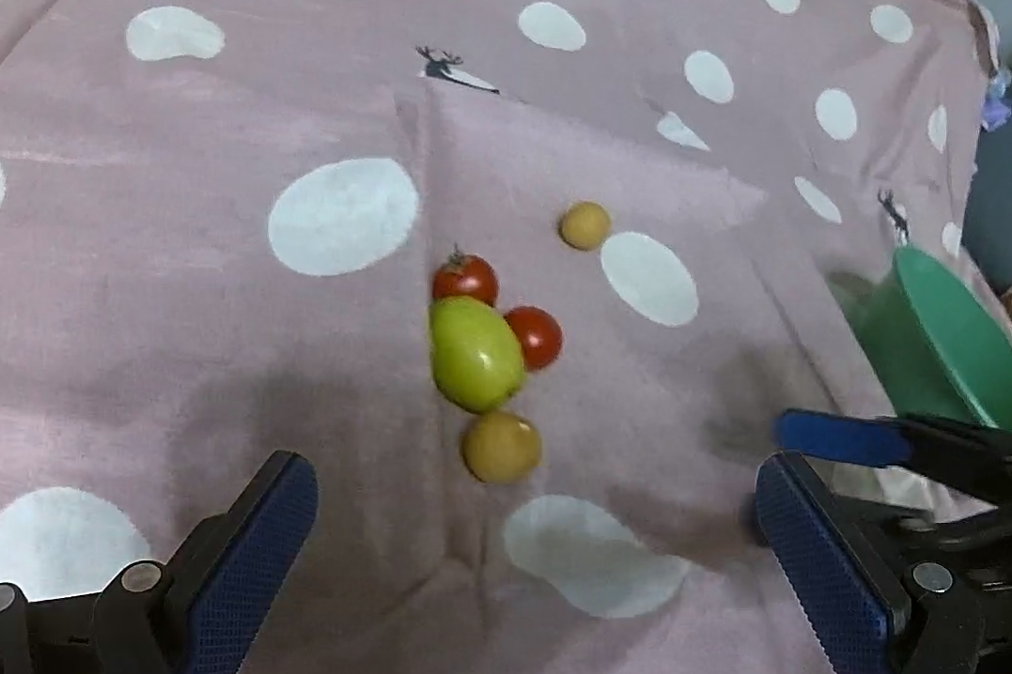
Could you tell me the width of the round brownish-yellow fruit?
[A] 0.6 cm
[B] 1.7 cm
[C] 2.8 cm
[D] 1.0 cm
C
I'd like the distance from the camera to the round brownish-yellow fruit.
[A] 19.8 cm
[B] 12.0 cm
A
